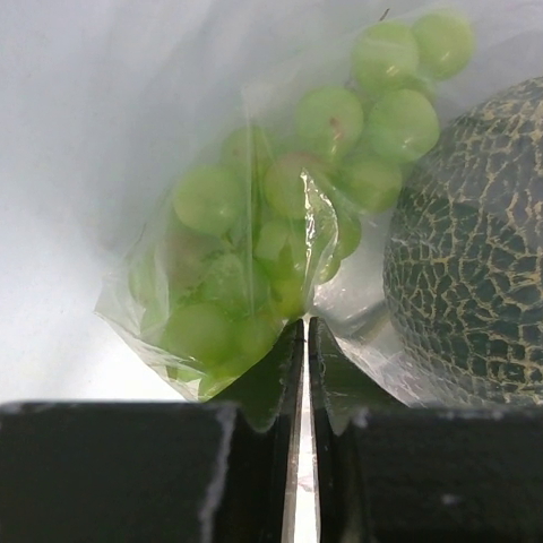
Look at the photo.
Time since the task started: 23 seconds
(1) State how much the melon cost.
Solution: I can't tell the melon's price from this photo.
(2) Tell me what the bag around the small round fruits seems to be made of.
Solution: Clear, thin plastic.
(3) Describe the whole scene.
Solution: A bunch of green grapes in a clear plastic bag lies on a pale surface, next to a dark green melon with a tan, net-like pattern on its rind. The dark jaws of a gripper reach in from the bottom of the view, with their tips close to the bag.
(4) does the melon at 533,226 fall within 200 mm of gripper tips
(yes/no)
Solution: yes
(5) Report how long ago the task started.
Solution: The task started 23 seconds ago.
